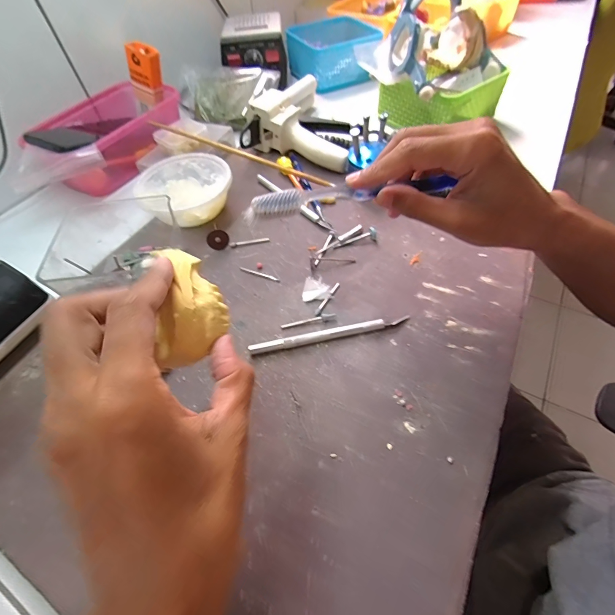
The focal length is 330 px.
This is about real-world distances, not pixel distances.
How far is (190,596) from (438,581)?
14.5 cm

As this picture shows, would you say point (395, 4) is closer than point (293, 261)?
No

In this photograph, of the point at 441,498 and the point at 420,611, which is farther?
the point at 441,498

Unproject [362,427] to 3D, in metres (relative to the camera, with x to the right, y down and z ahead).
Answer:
(0.040, 0.087, 0.241)

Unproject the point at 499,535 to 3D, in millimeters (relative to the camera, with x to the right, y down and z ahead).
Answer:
(224, 265, 388)

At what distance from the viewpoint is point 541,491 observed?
402mm

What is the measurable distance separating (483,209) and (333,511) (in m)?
0.220

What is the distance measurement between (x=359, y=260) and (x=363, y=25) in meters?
0.513

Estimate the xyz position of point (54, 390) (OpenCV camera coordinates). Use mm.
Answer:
(-94, 31, 123)

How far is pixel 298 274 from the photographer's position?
33.0cm

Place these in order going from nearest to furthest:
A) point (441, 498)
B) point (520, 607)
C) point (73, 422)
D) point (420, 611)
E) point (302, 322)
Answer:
1. point (73, 422)
2. point (420, 611)
3. point (441, 498)
4. point (302, 322)
5. point (520, 607)

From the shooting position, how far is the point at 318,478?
0.731 feet

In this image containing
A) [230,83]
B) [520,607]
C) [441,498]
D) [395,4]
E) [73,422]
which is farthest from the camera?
[395,4]

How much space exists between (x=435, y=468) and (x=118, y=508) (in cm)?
18.9

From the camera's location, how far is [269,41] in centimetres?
51.3

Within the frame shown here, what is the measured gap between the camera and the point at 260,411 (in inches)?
9.92

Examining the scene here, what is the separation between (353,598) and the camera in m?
0.188

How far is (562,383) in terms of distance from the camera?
0.999m

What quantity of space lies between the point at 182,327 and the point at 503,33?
36.10 inches

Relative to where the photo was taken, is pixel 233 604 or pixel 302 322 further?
pixel 302 322

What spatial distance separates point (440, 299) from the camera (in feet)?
0.996

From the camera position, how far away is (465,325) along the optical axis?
0.286 meters

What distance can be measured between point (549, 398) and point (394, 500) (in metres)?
1.067
